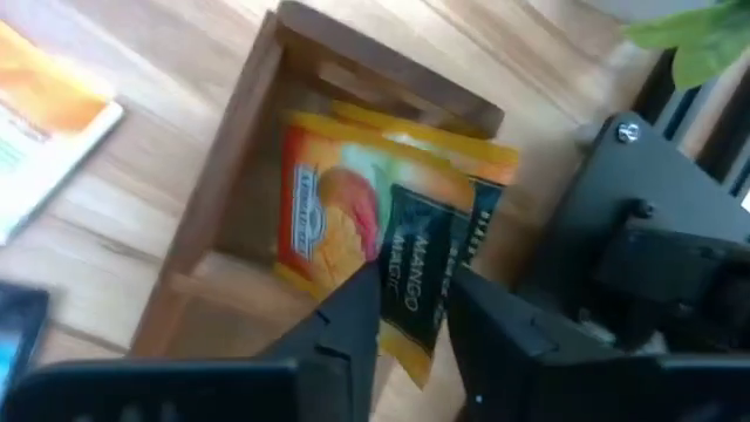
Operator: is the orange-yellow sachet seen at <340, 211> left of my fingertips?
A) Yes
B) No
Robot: A
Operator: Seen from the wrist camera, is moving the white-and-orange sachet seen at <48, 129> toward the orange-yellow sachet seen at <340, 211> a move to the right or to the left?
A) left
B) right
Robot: B
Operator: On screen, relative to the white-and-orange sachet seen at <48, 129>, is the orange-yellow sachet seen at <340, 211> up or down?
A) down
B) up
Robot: A
